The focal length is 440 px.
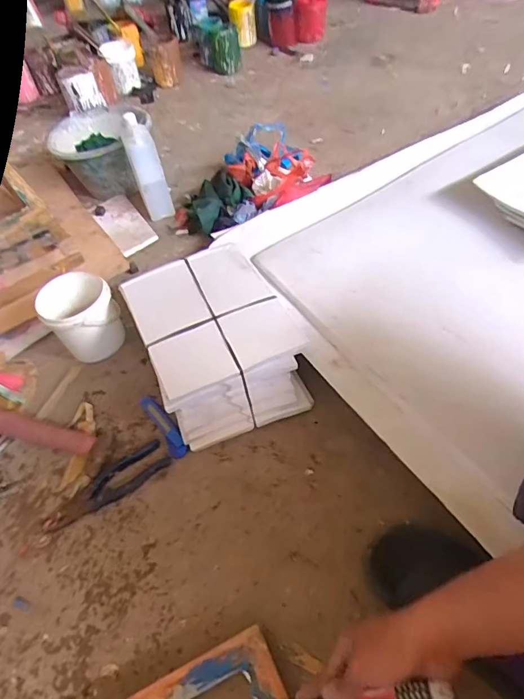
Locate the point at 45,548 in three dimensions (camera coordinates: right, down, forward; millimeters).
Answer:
(-300, 275, 612)

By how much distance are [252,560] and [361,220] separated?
2.054 ft

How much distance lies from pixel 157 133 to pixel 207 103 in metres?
0.239

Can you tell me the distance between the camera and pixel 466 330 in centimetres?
70.8

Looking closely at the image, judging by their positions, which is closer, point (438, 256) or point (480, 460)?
point (480, 460)

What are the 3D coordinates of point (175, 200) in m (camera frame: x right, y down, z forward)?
(-0.212, -0.364, 1.085)

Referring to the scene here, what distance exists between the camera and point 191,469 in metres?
0.662

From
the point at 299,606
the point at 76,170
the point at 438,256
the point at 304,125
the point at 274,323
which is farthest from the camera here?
the point at 304,125

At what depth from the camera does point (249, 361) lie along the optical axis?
634mm

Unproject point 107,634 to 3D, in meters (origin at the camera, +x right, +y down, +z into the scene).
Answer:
(-0.190, 0.351, 0.546)

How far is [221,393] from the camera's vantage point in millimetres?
661

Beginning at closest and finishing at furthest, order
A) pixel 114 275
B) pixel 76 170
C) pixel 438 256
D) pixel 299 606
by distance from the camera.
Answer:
pixel 299 606 < pixel 438 256 < pixel 114 275 < pixel 76 170

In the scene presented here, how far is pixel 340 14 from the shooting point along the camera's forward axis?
160.1cm

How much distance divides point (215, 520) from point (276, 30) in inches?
64.60

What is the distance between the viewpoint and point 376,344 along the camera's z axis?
27.67 inches

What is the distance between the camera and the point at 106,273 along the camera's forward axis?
0.916 meters

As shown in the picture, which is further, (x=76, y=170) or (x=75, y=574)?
(x=76, y=170)

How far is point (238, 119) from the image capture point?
137.3 centimetres

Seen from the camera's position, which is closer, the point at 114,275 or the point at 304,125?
the point at 114,275

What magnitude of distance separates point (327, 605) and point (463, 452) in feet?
0.844

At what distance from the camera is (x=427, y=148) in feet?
3.228

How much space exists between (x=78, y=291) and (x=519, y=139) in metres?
1.077

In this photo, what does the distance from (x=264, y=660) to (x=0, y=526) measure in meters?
0.416
